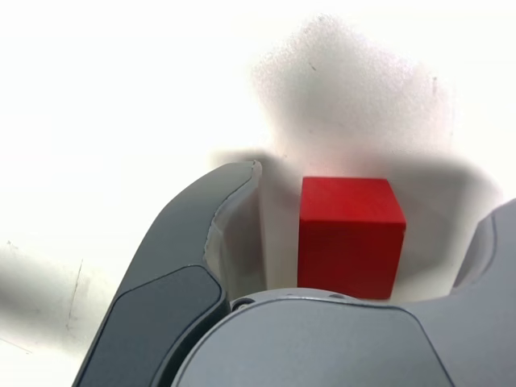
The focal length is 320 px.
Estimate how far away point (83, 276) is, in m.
0.22
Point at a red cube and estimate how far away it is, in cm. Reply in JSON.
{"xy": [351, 219], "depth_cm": 12.1}
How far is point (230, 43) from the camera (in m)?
0.13
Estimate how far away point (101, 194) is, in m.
0.18
